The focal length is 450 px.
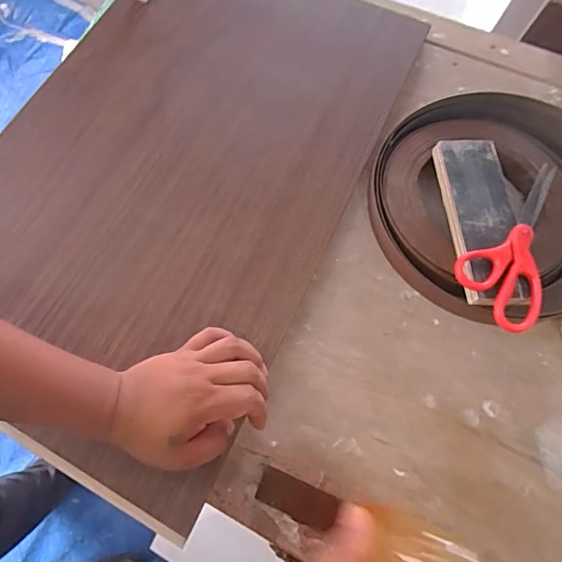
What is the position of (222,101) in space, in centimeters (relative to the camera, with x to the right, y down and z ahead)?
(-7.3, -21.8, 52.3)

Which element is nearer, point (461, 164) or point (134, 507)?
point (134, 507)

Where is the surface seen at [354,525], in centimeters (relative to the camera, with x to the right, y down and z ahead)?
(4.6, 16.6, 33.8)

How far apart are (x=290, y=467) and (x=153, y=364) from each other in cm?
15.7

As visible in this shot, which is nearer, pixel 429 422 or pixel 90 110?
pixel 429 422

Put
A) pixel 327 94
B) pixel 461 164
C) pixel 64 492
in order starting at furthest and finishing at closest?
pixel 64 492 > pixel 327 94 > pixel 461 164

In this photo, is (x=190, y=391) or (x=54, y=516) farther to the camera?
(x=54, y=516)

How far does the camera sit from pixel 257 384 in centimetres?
38.3

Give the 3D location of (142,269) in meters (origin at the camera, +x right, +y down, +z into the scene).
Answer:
(-0.144, -0.014, 0.448)

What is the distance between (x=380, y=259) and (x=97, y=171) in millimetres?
327

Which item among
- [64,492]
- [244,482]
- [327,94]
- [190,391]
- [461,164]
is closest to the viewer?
[190,391]

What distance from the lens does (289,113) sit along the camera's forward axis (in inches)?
20.99

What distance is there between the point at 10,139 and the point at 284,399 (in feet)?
1.42

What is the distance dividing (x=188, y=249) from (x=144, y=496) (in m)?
0.23

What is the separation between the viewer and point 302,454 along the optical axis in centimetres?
43.5

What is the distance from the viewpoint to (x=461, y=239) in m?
0.47

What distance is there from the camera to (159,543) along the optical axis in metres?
0.90

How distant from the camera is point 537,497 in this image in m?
0.45

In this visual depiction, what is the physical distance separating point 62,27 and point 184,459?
5.733 ft

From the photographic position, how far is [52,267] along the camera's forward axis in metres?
0.44

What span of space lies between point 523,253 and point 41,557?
1.16 m

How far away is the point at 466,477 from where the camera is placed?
0.45 meters

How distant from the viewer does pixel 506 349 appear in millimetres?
490
